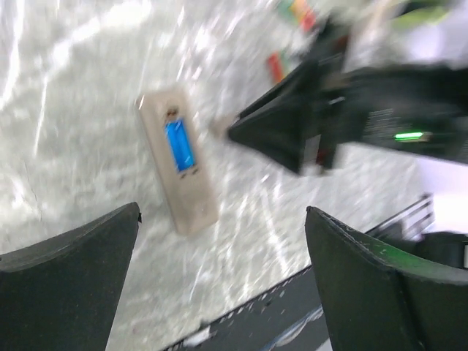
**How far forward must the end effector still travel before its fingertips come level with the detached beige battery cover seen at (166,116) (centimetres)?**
11.5 centimetres

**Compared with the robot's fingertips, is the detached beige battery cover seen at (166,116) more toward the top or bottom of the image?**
top

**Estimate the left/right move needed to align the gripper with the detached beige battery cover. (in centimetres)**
5.3 centimetres left

